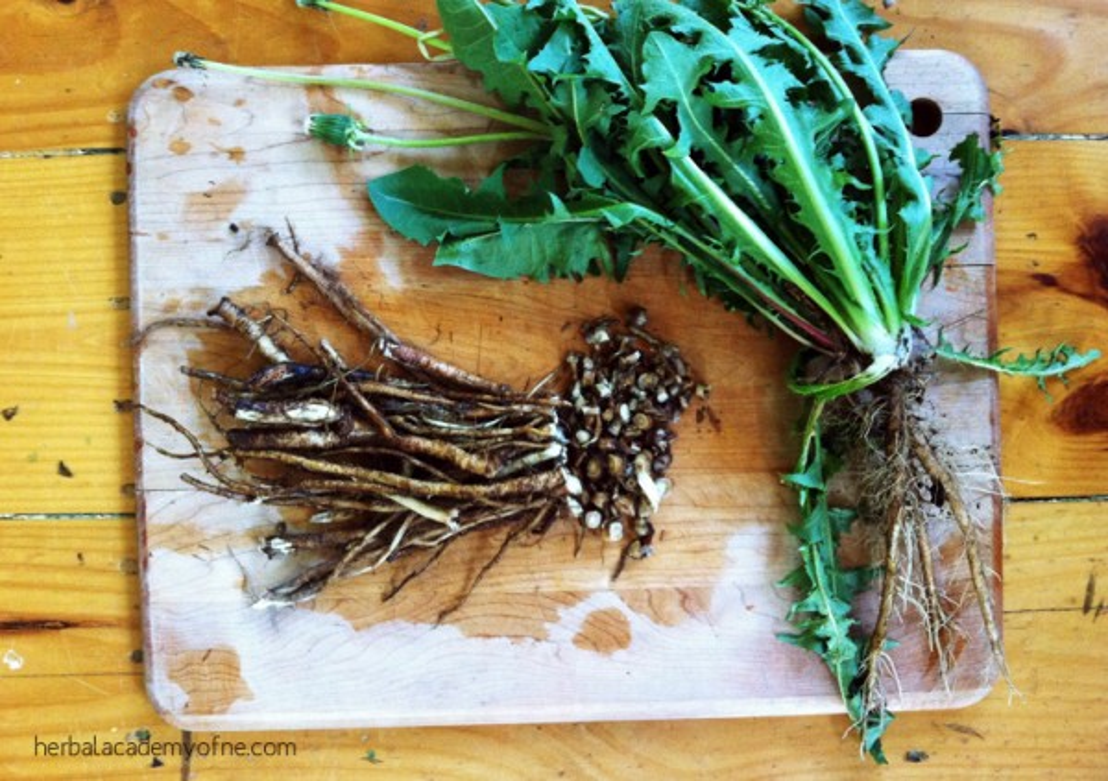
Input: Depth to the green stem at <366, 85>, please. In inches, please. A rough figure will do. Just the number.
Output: 23
